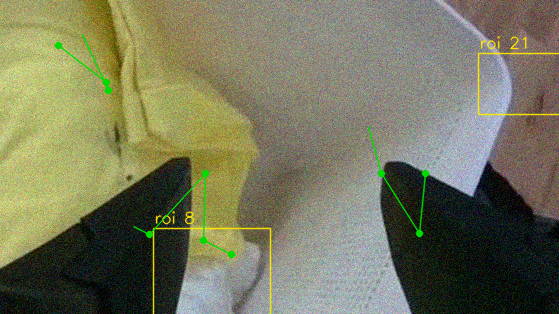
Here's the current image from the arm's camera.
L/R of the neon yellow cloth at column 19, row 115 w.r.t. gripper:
left
